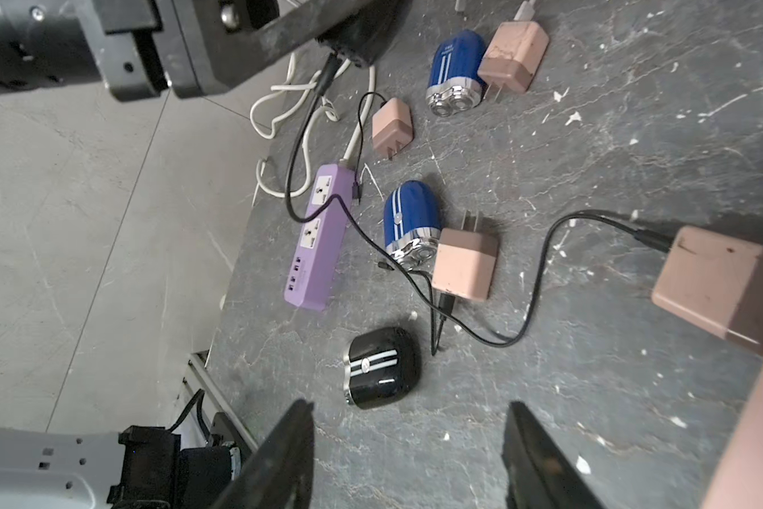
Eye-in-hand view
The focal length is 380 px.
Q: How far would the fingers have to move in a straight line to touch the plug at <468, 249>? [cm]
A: 19.3 cm.
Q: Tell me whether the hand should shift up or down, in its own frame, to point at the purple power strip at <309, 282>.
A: Down.
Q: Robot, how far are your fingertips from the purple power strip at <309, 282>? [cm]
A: 35.3 cm.
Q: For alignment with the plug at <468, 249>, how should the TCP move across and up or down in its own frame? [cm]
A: 3.9 cm right, 7.0 cm down.
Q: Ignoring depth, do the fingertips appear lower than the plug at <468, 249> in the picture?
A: Yes.
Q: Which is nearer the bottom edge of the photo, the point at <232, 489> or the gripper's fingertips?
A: The point at <232, 489>.
